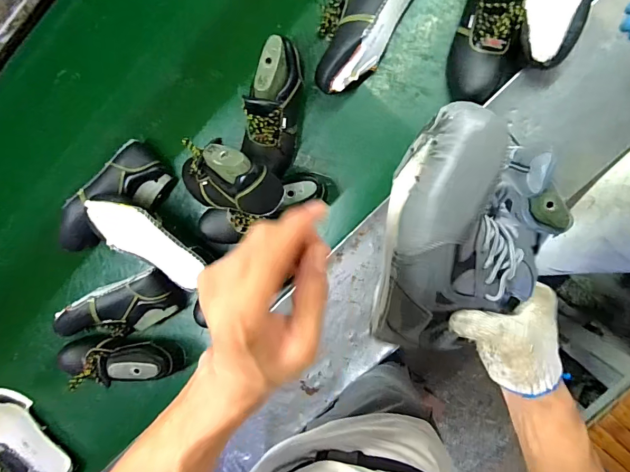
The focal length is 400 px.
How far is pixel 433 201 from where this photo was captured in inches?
10.31

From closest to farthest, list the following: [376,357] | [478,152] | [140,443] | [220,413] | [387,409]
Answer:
[478,152], [220,413], [140,443], [387,409], [376,357]

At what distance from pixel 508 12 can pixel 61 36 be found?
86.3 centimetres

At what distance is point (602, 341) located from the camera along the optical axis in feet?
3.459

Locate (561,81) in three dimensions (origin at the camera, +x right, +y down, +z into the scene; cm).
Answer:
(43.0, -26.8, 69.4)

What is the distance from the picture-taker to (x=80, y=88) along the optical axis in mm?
883

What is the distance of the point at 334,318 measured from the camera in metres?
0.779

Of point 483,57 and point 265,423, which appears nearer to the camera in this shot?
point 483,57

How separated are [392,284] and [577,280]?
128.3 cm

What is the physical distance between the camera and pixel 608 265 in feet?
2.595

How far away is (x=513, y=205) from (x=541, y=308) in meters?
0.333

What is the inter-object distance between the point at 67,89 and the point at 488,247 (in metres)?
0.948

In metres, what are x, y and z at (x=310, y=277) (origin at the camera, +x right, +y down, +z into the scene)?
(-0.003, 0.027, 0.259)

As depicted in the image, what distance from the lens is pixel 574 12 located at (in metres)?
0.613

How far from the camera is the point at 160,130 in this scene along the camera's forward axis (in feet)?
2.796

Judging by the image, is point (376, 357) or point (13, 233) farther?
point (13, 233)

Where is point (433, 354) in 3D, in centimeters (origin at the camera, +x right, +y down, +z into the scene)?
(42.6, 42.6, 141.4)

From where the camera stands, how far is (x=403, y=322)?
0.372m

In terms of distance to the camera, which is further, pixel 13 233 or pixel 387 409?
pixel 13 233

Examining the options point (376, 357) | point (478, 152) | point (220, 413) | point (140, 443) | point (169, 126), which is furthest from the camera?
point (169, 126)

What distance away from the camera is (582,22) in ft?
2.016

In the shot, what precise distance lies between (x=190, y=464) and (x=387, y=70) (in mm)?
714

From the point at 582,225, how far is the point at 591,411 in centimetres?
46.9
